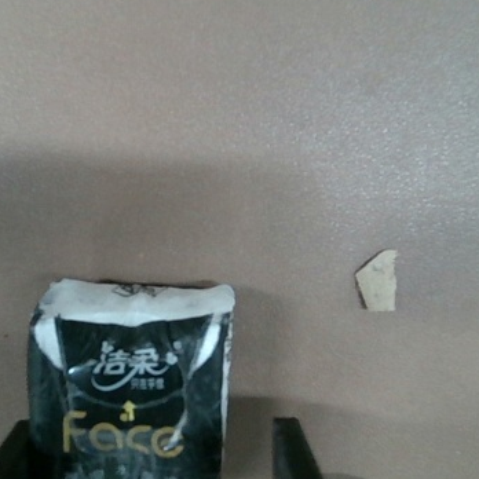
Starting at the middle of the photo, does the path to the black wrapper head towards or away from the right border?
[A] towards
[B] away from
B
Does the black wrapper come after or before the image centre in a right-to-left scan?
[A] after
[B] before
A
